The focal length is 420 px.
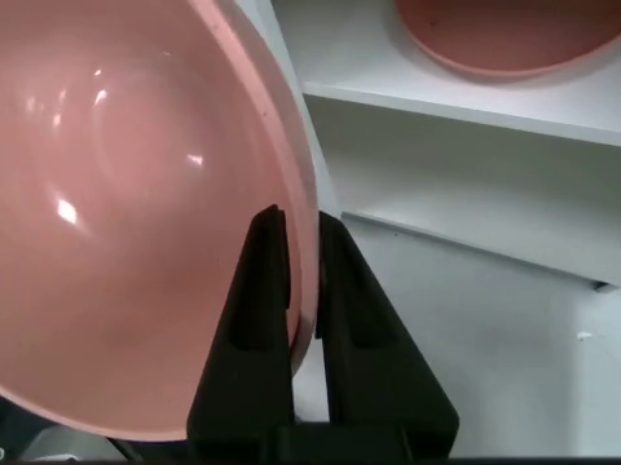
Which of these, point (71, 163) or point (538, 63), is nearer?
point (71, 163)

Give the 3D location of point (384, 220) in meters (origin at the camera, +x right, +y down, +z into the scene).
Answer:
(0.098, -0.016, 0.585)

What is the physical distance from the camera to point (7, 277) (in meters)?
0.155

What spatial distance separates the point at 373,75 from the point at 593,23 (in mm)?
137

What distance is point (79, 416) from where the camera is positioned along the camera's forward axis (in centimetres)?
14.2

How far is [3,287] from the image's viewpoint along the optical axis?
154mm

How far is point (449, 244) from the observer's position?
25.96 inches

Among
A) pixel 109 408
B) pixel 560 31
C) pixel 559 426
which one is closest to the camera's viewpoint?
pixel 109 408

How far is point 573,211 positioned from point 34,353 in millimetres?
555

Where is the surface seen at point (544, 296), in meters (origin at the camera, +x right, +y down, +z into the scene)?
(0.318, 0.088, 0.619)

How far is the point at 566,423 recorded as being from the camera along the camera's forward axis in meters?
0.584

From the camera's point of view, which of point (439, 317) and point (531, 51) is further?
point (439, 317)

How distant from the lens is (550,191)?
533 mm

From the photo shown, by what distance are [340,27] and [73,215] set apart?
0.265 meters

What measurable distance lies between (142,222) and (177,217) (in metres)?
0.017

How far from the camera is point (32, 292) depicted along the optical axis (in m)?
0.159

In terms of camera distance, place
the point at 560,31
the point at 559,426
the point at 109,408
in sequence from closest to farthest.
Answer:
the point at 109,408 < the point at 560,31 < the point at 559,426

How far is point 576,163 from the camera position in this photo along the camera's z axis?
531 millimetres

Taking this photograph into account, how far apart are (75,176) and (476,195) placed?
0.492 meters

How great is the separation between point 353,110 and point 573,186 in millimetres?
286

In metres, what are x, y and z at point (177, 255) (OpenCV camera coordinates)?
(-0.054, 0.009, 0.168)

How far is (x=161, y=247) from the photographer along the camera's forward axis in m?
0.170

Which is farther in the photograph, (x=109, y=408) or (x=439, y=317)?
(x=439, y=317)
